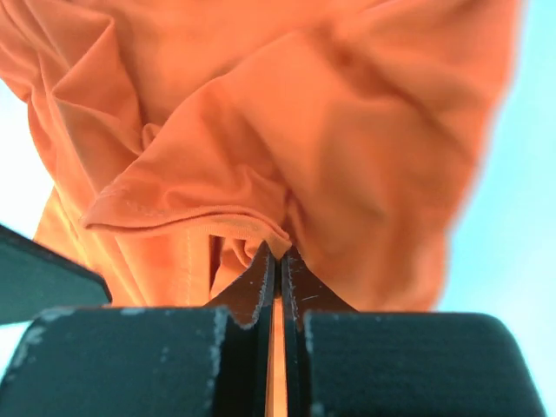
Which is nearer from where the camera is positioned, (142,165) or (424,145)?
(424,145)

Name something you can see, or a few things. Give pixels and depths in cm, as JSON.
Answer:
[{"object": "orange t-shirt", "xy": [304, 112], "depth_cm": 13.2}]

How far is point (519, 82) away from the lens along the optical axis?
0.358 ft

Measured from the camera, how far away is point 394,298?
0.452 ft

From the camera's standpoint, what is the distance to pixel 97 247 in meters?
0.19

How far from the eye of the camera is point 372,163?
0.13 meters

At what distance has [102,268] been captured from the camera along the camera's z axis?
20.0cm

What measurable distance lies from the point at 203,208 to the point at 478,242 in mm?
110

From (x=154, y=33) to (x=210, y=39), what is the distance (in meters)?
0.03

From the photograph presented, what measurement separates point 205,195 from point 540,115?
0.13 metres

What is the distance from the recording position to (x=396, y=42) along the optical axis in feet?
0.38

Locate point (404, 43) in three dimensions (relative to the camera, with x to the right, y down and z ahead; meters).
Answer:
(0.042, -0.058, 0.116)

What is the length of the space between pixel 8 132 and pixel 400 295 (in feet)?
0.82

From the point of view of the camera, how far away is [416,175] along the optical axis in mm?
125

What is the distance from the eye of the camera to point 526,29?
0.10 m

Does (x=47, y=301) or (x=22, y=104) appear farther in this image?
(x=22, y=104)

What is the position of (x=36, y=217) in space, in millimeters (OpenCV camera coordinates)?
(-167, 4, 228)
